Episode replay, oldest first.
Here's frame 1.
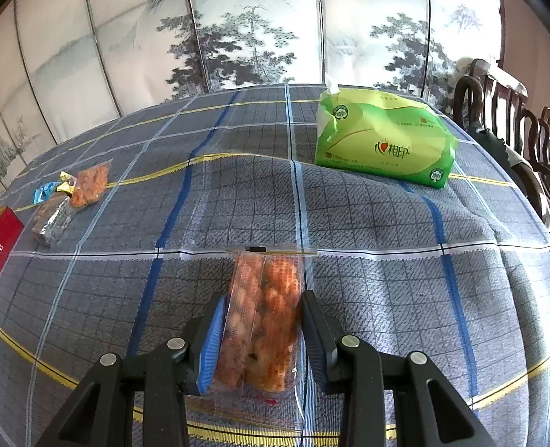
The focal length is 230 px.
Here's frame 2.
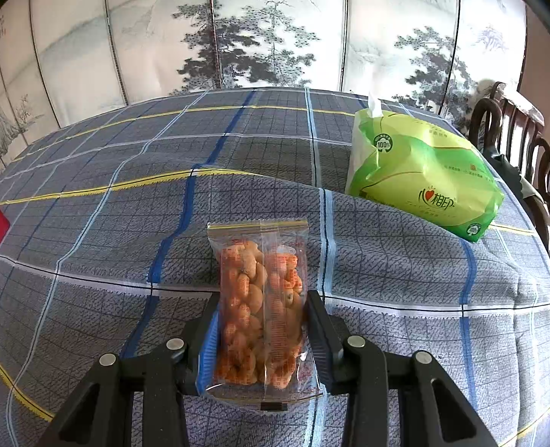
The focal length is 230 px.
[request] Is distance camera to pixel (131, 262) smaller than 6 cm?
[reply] no
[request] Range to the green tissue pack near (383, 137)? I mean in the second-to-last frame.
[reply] 17.3 cm
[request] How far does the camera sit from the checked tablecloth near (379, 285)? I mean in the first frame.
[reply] 12.9 cm
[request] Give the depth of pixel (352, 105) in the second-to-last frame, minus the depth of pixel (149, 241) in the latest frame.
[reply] 2.9 cm
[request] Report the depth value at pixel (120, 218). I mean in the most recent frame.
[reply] 17.3 cm
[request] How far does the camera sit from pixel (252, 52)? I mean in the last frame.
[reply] 71.8 cm
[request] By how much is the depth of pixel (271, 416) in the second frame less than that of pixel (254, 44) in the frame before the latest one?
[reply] 64.9 cm
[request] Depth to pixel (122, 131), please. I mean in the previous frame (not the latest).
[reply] 38.7 cm
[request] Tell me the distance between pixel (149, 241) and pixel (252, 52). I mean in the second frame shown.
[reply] 87.6 cm
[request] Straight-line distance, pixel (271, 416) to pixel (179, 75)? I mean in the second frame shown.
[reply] 106.8 cm
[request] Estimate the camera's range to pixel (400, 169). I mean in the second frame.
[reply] 14.5 cm
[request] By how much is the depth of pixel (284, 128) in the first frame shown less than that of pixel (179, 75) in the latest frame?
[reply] 49.4 cm
